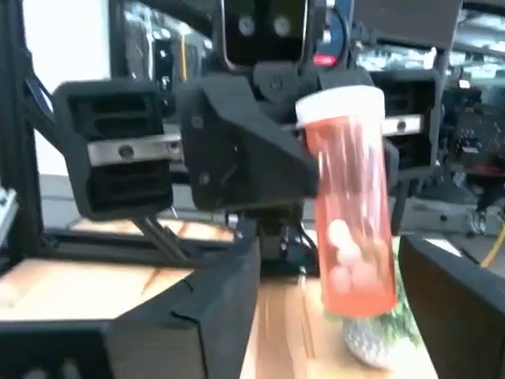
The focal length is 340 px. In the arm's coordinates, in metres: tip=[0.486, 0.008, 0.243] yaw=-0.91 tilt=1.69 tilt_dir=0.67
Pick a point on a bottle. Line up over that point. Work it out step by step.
Bottle: pixel (354, 222)
Going straight down, the gripper lands at: (335, 247)
Gap right in the image: about 0.003 m
Gap up in the image: about -0.006 m (as if seen from straight overhead; perspective puts the point's pixel above the landing spot)
Image right, in the arm's axes = (cos(yaw), sin(yaw)) = (cos(-0.91), sin(-0.91)) = (0.614, -0.790)
Image up, in the arm's axes = (-sin(yaw), cos(yaw)) = (0.790, 0.614)
Move = gap right * image right + gap up * image up = 0.003 * (0.614, -0.790) + (-0.006) * (0.790, 0.614) = (-0.003, -0.006) m
New position = tip + move = (0.486, 0.008) + (-0.003, -0.006) = (0.483, 0.002) m
Distance to move = sqrt((-0.003)^2 + (-0.006)^2) = 0.007 m
Already lined up (within 0.02 m)? 0.007 < 0.02, so yes
